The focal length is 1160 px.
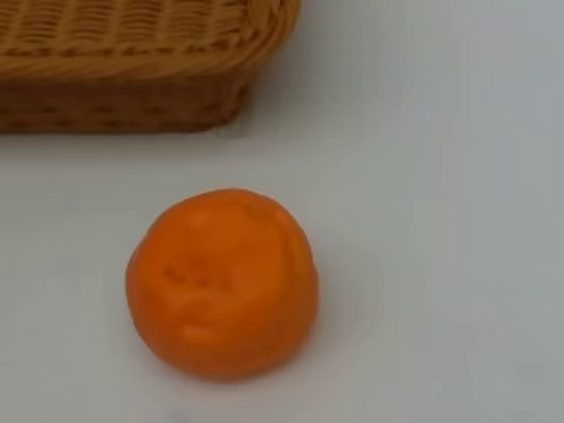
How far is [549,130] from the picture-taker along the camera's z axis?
532mm

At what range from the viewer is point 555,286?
466 millimetres

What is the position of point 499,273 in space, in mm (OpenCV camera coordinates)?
(89, 25, 475)

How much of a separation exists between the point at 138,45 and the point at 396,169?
0.416 feet

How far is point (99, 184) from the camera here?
535 millimetres

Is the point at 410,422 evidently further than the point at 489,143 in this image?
No

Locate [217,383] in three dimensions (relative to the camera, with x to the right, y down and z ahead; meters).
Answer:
(-0.025, 0.067, 0.449)

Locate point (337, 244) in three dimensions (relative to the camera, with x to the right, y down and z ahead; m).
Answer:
(0.023, 0.014, 0.495)

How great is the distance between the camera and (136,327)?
444 millimetres

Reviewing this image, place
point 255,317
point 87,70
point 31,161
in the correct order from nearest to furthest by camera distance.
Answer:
1. point 255,317
2. point 87,70
3. point 31,161

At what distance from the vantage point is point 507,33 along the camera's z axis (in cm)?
58.4

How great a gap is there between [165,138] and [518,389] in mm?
213

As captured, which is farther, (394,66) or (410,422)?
(394,66)

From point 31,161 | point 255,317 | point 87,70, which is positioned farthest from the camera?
point 31,161

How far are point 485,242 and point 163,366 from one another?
14.4 cm

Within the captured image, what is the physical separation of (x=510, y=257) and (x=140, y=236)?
16.0cm

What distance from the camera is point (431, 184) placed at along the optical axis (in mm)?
514

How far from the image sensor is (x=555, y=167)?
1.687 ft

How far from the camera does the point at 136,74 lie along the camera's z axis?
0.489 m

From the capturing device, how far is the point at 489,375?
17.30 inches

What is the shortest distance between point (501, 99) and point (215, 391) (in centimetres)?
20.5

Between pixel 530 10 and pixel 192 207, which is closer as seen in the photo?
pixel 192 207

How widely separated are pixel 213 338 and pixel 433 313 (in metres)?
0.097
